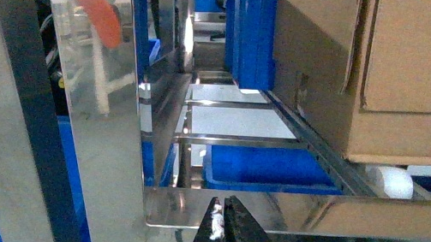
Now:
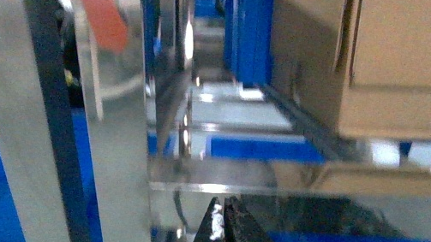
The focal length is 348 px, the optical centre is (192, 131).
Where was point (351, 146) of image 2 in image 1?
[360, 169]
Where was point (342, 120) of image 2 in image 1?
[351, 145]
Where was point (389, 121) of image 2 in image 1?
[402, 145]
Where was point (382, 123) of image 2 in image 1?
[394, 148]
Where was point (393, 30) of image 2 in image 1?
[409, 51]
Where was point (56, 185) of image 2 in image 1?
[45, 225]
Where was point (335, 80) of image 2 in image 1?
[344, 101]
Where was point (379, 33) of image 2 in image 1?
[393, 55]
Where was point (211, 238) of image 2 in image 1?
on the gripper
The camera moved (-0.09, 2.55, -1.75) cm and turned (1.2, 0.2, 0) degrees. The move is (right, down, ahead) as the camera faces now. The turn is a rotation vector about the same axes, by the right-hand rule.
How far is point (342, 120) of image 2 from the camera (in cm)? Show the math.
Match in image 1: (351, 145)
Lens distortion: small
Corrected for the turn = (351, 145) rotated by (-1.2, -0.2, 0) degrees = (350, 152)
Parallax in y = 152 - 120 = 32 px
Pixels from centre = 152 - 131 = 21 px
Depth = (focal length · move down - pixels from centre · move ahead) / parallax = (348 · 2.55 - 21 · (-1.75)) / 32 = (887.4 - (-36.75)) / 32 = 924.15 / 32 = 28.9 cm
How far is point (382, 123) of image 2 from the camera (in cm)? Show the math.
Match in image 1: (394, 148)
Lens distortion: small
Corrected for the turn = (394, 148) rotated by (-1.2, -0.2, 0) degrees = (393, 155)
Parallax in y = 155 - 123 = 32 px
Pixels from centre = 155 - 131 = 24 px
Depth = (focal length · move down - pixels from centre · move ahead) / parallax = (348 · 2.55 - 24 · (-1.75)) / 32 = (887.4 - (-42)) / 32 = 929.4 / 32 = 29.0 cm
